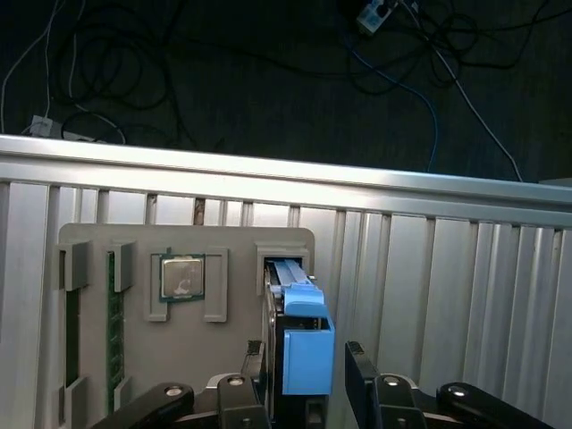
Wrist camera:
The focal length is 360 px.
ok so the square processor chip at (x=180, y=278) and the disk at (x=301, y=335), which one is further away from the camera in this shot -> The square processor chip
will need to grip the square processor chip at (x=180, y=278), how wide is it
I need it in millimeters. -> 32 millimeters
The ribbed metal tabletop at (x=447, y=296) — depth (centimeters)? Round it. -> 30 centimeters
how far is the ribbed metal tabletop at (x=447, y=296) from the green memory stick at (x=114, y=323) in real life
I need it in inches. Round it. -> 11 inches
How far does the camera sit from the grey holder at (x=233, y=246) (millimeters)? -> 285 millimeters
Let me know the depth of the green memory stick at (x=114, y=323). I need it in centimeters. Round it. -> 27 centimeters
